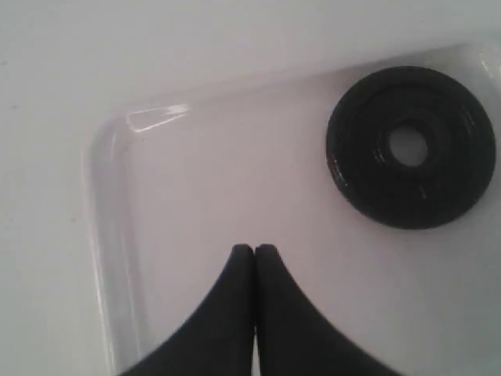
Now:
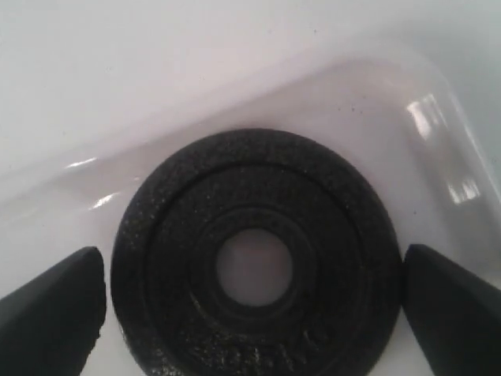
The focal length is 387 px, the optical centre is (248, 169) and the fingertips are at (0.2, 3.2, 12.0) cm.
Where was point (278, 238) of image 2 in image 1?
[420, 133]
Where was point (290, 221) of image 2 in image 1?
[434, 117]
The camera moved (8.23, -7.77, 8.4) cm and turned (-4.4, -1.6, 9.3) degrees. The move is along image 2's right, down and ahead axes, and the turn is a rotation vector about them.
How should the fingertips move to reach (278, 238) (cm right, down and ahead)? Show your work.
In image 1: (420, 133)
Lens distortion: small
Corrected for the turn = (420, 133) rotated by (4.4, 1.6, -9.3) degrees = (425, 73)
Parallax in y = 73 - 238 = -165 px
Pixels from centre = 73 - 169 = -96 px
Depth = (focal length * move down - pixels from centre * move ahead) / parallax = (387 * (-7.77) - (-96) * 8.4) / (-165) = (-3006.99 - (-806.4)) / (-165) = -2200.59 / (-165) = 13.3 cm
Right of the camera = (x - centre x) * depth / focal length = (278 - 248) * 13.3 / 387 = 1.0 cm
Down from the camera = (y - centre y) * depth / focal length = (238 - 169) * 13.3 / 387 = 2.4 cm
From the fingertips = (right, down, depth) - fingertips = (1.0, 2.4, 13.3) - (0.2, 3.2, 12.0) = (0.8, -0.8, 1.3) cm
Between the fingers? no
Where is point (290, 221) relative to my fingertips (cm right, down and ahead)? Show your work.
In image 1: (434, 117)
Lens distortion: small
Corrected for the turn = (434, 117) rotated by (4.4, 1.6, -9.3) degrees = (437, 54)
Parallax in y = 54 - 221 = -167 px
Pixels from centre = 54 - 169 = -115 px
Depth = (focal length * move down - pixels from centre * move ahead) / parallax = (387 * (-7.77) - (-115) * 8.4) / (-167) = (-3006.99 - (-966)) / (-167) = -2040.99 / (-167) = 12.2 cm
Right of the camera = (x - centre x) * depth / focal length = (290 - 248) * 12.2 / 387 = 1.3 cm
Down from the camera = (y - centre y) * depth / focal length = (221 - 169) * 12.2 / 387 = 1.6 cm
From the fingertips = (right, down, depth) - fingertips = (1.3, 1.6, 12.2) - (0.2, 3.2, 12.0) = (1.1, -1.6, 0.2) cm
Between the fingers? maybe
